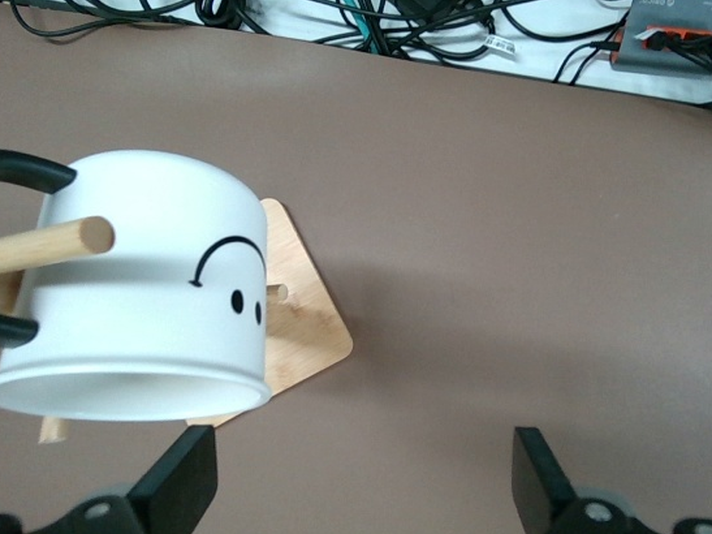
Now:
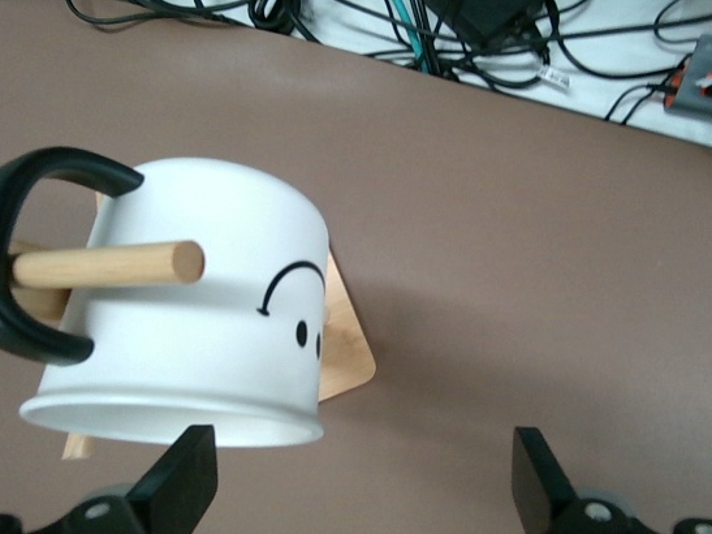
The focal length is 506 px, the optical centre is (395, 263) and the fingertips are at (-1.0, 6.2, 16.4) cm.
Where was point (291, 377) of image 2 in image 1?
[230, 340]
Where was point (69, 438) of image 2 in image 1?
[44, 422]
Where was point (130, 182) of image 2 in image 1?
[63, 178]
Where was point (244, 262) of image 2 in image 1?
[173, 240]
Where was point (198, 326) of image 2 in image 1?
[133, 300]
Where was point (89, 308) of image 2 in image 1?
[33, 295]
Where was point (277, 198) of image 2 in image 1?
[204, 180]
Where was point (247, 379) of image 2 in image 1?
[185, 344]
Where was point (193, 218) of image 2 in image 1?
[122, 204]
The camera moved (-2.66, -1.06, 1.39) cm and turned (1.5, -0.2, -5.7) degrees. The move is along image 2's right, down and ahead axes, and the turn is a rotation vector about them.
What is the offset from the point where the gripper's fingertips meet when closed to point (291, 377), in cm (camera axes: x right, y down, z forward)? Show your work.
Match in image 1: (230, 340)
Lens distortion: small
Corrected for the turn = (230, 340) rotated by (-1.5, 0.2, 5.7) degrees = (224, 337)
Shift in x = 224 - 291 = -67 px
Pixels from centre = 224 - 395 = -171 px
Depth = (focal length * move right - pixels from centre * move ahead) / shift = (506 * (-2.66) - (-171) * 1.39) / (-67) = (-1345.96 - (-237.69)) / (-67) = -1108.27 / (-67) = 16.5 cm
Right of the camera = (x - centre x) * depth / focal length = (291 - 395) * 16.5 / 506 = -3.4 cm
Down from the camera = (y - centre y) * depth / focal length = (377 - 263) * 16.5 / 506 = 3.7 cm
Offset = (right, down, depth) - fingertips = (-3.4, 3.7, 16.5) - (-1.0, 6.2, 16.4) = (-2.4, -2.5, 0.1) cm
Would closing now pinch that exact spot? no
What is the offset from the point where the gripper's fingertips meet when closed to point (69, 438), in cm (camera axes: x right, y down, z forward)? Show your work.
Match in image 1: (44, 422)
Lens distortion: small
Corrected for the turn = (44, 422) rotated by (-1.5, 0.2, 5.7) degrees = (29, 400)
Shift in x = 29 - 69 = -40 px
Pixels from centre = 29 - 395 = -366 px
Depth = (focal length * move right - pixels from centre * move ahead) / shift = (506 * (-2.66) - (-366) * 1.39) / (-40) = (-1345.96 - (-508.74)) / (-40) = -837.22 / (-40) = 20.9 cm
Right of the camera: about -13.6 cm
Down from the camera: about 7.3 cm
Offset = (right, down, depth) - fingertips = (-13.6, 7.3, 20.9) - (-1.0, 6.2, 16.4) = (-12.6, 1.1, 4.5) cm
Would closing now pinch that exact spot? no
